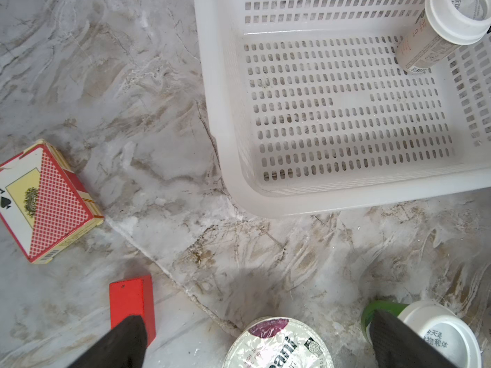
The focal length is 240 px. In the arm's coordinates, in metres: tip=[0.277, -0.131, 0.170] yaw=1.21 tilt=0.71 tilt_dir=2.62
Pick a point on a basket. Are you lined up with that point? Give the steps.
Basket: at (336, 133)
Going straight down, the gripper lands at: (238, 277)
Offset right in the picture: about 0.113 m
Offset up in the picture: about 0.154 m
Picture right, in the arm's axes = (cos(yaw), sin(yaw)) = (cos(1.21), sin(1.21)) = (0.353, 0.936)
Picture up, in the arm's axes = (-sin(yaw), cos(yaw)) = (-0.936, 0.353)
Move = offset right * picture right + offset up * picture up = 0.113 * (0.353, 0.936) + 0.154 * (-0.936, 0.353) = (-0.104, 0.160) m
New position = tip + move = (0.277, -0.131) + (-0.104, 0.160) = (0.173, 0.029) m
Distance to move = sqrt((-0.104)^2 + 0.160^2) = 0.191 m
Lined up (within 0.02 m)? 0.191 >= 0.02, so no
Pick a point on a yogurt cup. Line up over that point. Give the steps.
Yogurt cup: at (277, 360)
Going straight down, the gripper lands at: (238, 277)
Offset right in the picture: about 0.030 m
Offset up in the picture: about -0.053 m
Picture right, in the arm's axes = (cos(yaw), sin(yaw)) = (cos(1.21), sin(1.21)) = (0.353, 0.936)
Picture up, in the arm's axes = (-sin(yaw), cos(yaw)) = (-0.936, 0.353)
Move = offset right * picture right + offset up * picture up = 0.030 * (0.353, 0.936) + (-0.053) * (-0.936, 0.353) = (0.060, 0.009) m
New position = tip + move = (0.277, -0.131) + (0.060, 0.009) = (0.337, -0.122) m
Distance to move = sqrt(0.060^2 + 0.009^2) = 0.061 m
Lined up before moving (within 0.02 m)? 0.061 >= 0.02, so no
